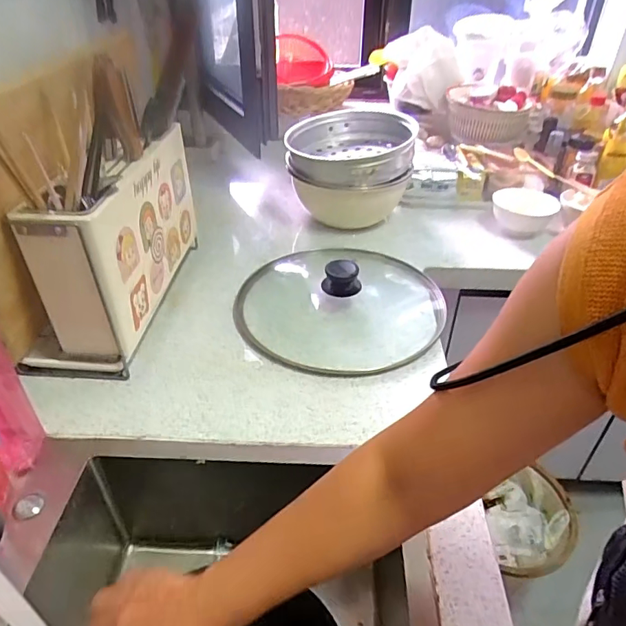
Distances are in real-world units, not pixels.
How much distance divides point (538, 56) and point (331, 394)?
111.0 centimetres

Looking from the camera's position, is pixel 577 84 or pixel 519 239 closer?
pixel 519 239

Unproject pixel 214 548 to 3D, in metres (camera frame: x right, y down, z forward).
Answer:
(-0.132, 0.317, 0.660)

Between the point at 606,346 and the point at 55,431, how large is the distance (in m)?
0.588

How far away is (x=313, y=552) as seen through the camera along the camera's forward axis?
385 mm

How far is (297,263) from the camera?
2.977 feet

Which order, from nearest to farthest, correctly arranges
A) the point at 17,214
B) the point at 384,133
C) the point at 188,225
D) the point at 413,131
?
the point at 17,214, the point at 188,225, the point at 413,131, the point at 384,133

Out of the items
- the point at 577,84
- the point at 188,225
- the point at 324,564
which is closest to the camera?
the point at 324,564

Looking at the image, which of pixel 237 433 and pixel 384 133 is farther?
pixel 384 133

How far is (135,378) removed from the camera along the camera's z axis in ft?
2.171

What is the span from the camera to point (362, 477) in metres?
0.368

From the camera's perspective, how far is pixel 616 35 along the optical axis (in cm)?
129.3

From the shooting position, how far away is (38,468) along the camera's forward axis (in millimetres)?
607

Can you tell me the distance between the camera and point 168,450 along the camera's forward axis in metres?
0.580

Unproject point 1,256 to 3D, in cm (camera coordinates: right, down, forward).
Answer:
(-34.2, -6.2, 53.9)

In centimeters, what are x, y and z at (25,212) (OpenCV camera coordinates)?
(-31.5, -11.0, 53.7)

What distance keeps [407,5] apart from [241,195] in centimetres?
72.7

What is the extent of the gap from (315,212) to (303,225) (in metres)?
0.048

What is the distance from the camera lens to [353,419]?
2.011 feet

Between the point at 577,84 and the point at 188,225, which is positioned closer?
the point at 188,225

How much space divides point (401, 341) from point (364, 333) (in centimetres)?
5.7

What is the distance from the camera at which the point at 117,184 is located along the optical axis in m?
0.584

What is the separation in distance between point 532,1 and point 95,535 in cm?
145.7
